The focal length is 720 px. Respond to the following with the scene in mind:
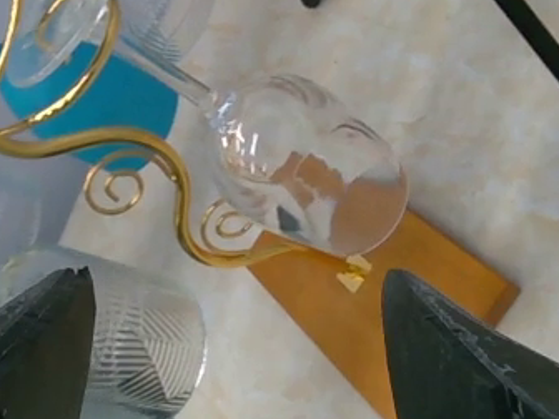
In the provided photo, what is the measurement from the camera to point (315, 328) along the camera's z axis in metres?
0.55

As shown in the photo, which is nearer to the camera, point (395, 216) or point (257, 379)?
point (395, 216)

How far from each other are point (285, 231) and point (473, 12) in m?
0.31

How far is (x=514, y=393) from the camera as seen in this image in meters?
0.08

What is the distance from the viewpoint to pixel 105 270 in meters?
0.30

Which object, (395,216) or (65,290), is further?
(395,216)

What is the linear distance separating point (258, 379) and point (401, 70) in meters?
0.28

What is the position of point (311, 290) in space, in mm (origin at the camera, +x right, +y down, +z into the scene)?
(24, 61, 559)

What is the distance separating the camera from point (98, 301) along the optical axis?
29.0cm

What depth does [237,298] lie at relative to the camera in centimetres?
63.6

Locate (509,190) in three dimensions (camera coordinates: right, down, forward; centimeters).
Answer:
(15.4, -1.3, 48.7)

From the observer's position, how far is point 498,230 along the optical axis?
1.590ft

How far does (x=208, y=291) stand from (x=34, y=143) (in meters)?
0.34

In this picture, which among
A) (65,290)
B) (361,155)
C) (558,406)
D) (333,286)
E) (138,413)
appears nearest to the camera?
(558,406)

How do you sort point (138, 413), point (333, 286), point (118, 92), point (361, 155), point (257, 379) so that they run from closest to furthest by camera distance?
point (138, 413) < point (361, 155) < point (118, 92) < point (333, 286) < point (257, 379)

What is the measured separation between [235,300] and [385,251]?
0.17 m

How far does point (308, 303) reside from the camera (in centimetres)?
55.8

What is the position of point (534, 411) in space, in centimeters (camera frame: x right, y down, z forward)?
(2.7, 2.1, 7.8)

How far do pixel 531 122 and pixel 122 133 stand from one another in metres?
0.28

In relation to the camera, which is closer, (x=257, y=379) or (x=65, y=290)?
(x=65, y=290)

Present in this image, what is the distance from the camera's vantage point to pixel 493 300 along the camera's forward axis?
45.2cm

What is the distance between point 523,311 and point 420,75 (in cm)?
21.1

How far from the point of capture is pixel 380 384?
48.5 centimetres
